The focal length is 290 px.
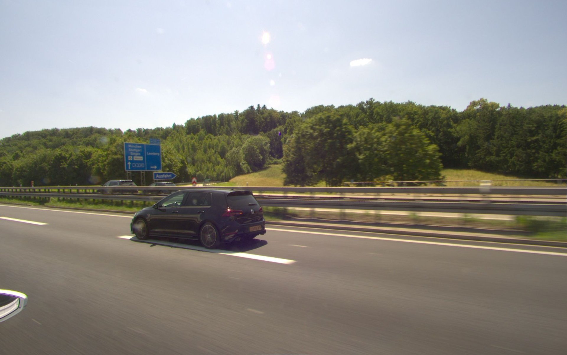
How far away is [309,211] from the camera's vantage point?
13.4 m

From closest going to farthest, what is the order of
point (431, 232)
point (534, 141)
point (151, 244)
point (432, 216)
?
point (151, 244)
point (431, 232)
point (432, 216)
point (534, 141)

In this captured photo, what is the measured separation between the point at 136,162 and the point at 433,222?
44732 mm

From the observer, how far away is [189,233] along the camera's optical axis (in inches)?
292

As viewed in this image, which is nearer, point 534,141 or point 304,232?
point 304,232

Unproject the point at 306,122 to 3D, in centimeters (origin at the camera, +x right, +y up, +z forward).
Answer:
(290, 752, 3790)

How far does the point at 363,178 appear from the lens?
108 ft

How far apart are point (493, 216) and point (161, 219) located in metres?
10.5

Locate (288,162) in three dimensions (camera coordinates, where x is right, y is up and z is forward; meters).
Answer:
(0.58, 2.77, 40.65)

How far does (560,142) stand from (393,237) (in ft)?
293

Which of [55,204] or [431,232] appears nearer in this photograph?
[431,232]

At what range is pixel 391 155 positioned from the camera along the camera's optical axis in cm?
2934

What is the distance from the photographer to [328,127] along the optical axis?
3406 cm

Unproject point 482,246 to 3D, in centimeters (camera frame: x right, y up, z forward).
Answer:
(502, -153, 730)

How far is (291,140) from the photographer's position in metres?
41.1

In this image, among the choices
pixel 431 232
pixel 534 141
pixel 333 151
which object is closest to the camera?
pixel 431 232

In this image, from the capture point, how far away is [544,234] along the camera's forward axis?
25.0 feet

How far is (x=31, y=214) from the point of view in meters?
16.4

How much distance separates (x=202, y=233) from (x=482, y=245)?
7.09 meters

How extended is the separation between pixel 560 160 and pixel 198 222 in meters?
90.2

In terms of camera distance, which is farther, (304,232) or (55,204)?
(55,204)

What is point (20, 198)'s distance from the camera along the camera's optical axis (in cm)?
2961

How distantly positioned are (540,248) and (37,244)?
12.8 meters
